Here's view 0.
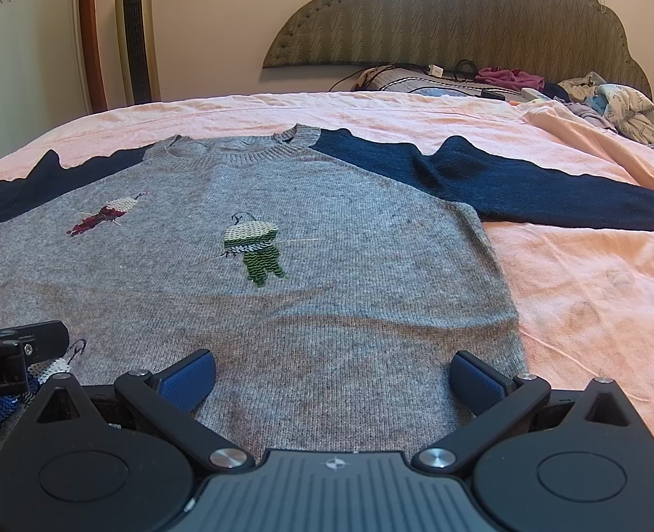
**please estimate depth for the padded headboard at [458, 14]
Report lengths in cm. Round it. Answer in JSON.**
{"answer_cm": 109}

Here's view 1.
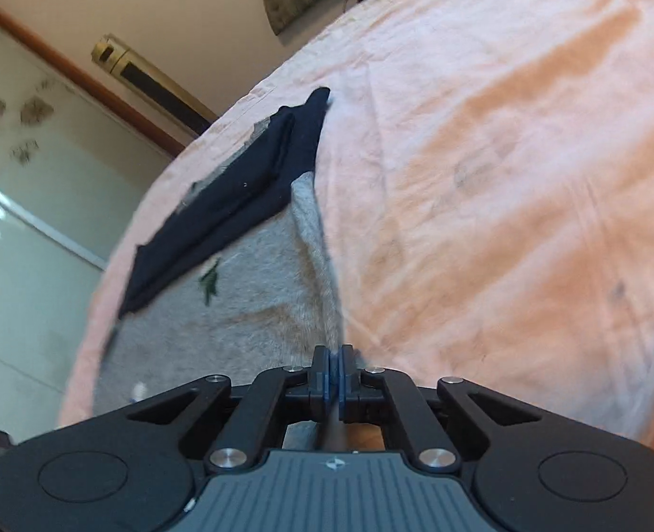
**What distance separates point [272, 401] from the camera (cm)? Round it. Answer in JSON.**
{"answer_cm": 8}

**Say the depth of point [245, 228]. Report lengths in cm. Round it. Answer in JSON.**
{"answer_cm": 30}

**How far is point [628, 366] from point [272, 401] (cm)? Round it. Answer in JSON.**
{"answer_cm": 10}

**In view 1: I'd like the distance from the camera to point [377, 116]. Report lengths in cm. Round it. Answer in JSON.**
{"answer_cm": 24}

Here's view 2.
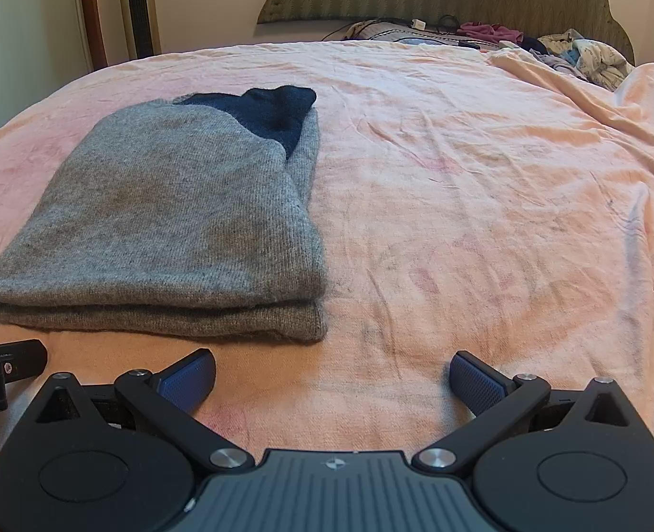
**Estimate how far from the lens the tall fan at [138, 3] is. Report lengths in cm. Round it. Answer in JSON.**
{"answer_cm": 90}

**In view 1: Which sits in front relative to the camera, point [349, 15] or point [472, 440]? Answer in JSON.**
{"answer": "point [472, 440]"}

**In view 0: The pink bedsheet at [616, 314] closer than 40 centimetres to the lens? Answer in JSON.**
{"answer": true}

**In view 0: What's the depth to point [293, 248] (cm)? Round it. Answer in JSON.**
{"answer_cm": 21}

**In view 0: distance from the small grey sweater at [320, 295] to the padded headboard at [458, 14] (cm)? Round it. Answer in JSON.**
{"answer_cm": 148}

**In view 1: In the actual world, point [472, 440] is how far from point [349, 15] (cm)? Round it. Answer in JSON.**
{"answer_cm": 68}

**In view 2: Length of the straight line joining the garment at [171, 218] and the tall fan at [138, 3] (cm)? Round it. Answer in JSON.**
{"answer_cm": 134}

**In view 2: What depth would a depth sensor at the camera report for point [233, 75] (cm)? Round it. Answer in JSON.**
{"answer_cm": 48}

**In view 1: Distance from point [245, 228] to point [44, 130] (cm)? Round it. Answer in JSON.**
{"answer_cm": 141}

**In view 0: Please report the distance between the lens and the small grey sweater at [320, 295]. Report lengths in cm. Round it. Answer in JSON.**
{"answer_cm": 17}

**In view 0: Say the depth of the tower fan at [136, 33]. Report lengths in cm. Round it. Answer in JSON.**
{"answer_cm": 90}

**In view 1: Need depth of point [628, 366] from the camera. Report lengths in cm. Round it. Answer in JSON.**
{"answer_cm": 7}

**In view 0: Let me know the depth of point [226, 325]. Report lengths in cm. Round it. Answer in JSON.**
{"answer_cm": 16}

